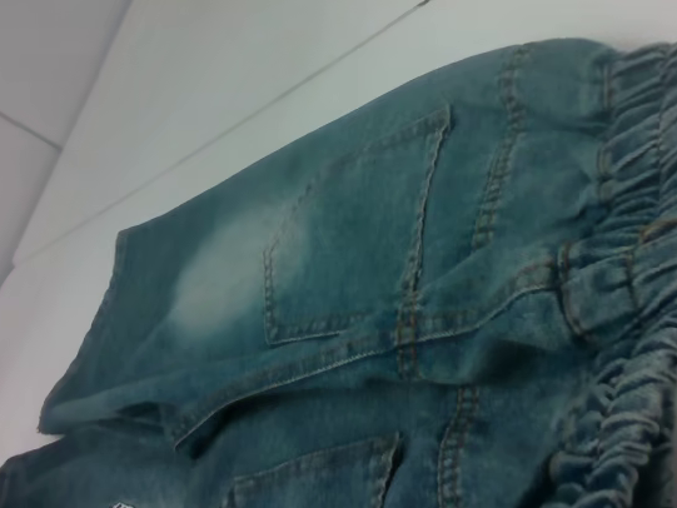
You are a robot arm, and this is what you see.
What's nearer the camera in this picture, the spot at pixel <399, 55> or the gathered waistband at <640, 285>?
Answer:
the gathered waistband at <640, 285>
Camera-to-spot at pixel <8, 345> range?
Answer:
around 802 mm
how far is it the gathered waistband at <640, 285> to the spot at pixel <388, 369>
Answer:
around 97 mm
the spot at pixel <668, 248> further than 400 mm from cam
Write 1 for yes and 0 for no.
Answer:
0
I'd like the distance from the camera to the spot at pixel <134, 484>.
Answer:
around 449 mm
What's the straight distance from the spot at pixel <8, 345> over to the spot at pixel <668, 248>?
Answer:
around 735 mm
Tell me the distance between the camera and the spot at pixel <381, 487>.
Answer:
around 276 mm
